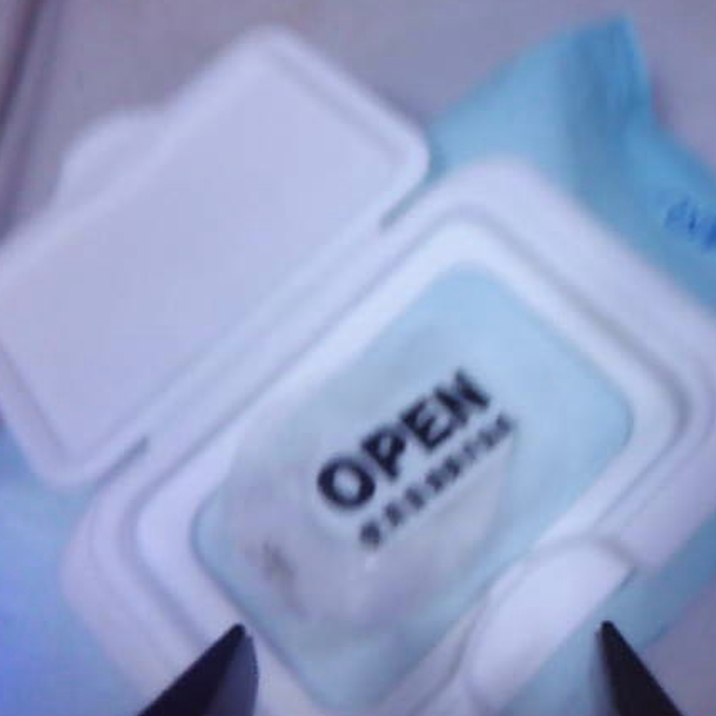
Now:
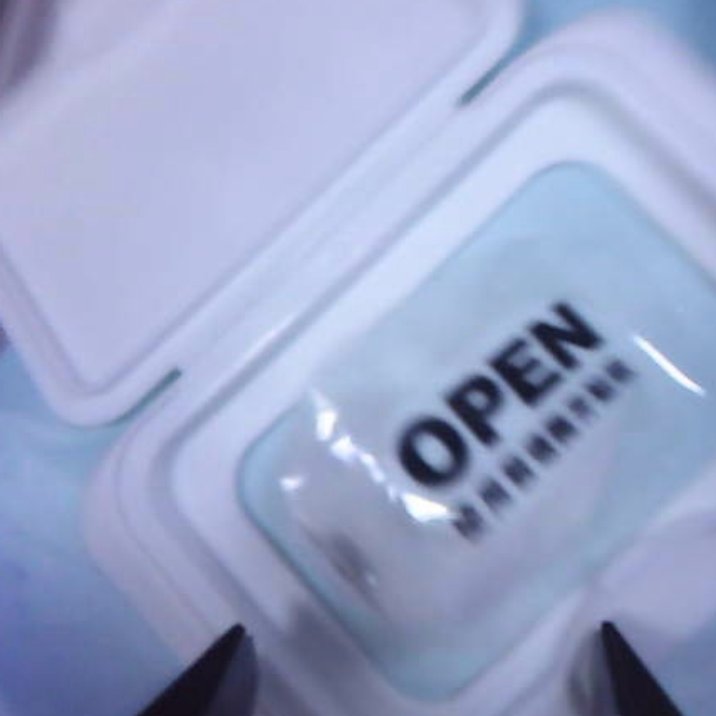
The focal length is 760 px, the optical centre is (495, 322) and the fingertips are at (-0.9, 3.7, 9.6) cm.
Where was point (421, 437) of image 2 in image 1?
[338, 472]
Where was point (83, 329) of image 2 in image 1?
[67, 409]
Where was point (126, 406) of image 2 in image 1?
[102, 470]
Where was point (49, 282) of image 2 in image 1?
[40, 372]
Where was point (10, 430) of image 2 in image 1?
[4, 497]
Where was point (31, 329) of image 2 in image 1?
[21, 408]
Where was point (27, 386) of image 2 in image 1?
[18, 458]
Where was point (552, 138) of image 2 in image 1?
[454, 251]
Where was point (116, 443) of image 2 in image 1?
[92, 501]
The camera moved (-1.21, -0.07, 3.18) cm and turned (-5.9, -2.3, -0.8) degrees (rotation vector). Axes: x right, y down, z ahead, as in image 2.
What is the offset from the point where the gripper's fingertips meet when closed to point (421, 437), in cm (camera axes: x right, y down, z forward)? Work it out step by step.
Same point in image 1: (338, 472)
Lens distortion: small
With the camera's turn undone = (338, 472) rotated by (5.9, 2.3, 0.8) degrees = (370, 389)
Shift in x = 370 - 421 = -51 px
Pixels from centre = 370 - 495 = -125 px
Depth = (focal length × move right - pixels from centre × move ahead) / shift = (760 × (-1.21) - (-125) × 3.18) / (-51) = (-919.6 - (-397.5)) / (-51) = -522.1 / (-51) = 10.2 cm
Right of the camera = (x - centre x) × depth / focal length = (421 - 495) × 10.2 / 760 = -1.0 cm
Down from the camera = (y - centre y) × depth / focal length = (437 - 322) × 10.2 / 760 = 1.5 cm
From the fingertips = (right, down, depth) - fingertips = (-1.0, 1.5, 10.2) - (-0.9, 3.7, 9.6) = (-0.1, -2.2, 0.6) cm
Between the fingers? no
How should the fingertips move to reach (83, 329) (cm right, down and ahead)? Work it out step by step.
Same point in image 1: (67, 409)
Lens distortion: small
With the camera's turn undone = (67, 409) rotated by (5.9, 2.3, 0.8) degrees = (108, 324)
Shift in x = 108 - 83 = 25 px
Pixels from centre = 108 - 495 = -387 px
Depth = (focal length × move right - pixels from centre × move ahead) / shift = (760 × (-1.21) - (-387) × 3.18) / 25 = (-919.6 - (-1230.66)) / 25 = 311.06 / 25 = 12.4 cm
Right of the camera = (x - centre x) × depth / focal length = (83 - 495) × 12.4 / 760 = -6.7 cm
Down from the camera = (y - centre y) × depth / focal length = (329 - 322) × 12.4 / 760 = 0.1 cm
From the fingertips = (right, down, depth) - fingertips = (-6.7, 0.1, 12.4) - (-0.9, 3.7, 9.6) = (-5.8, -3.6, 2.8) cm
Between the fingers? no
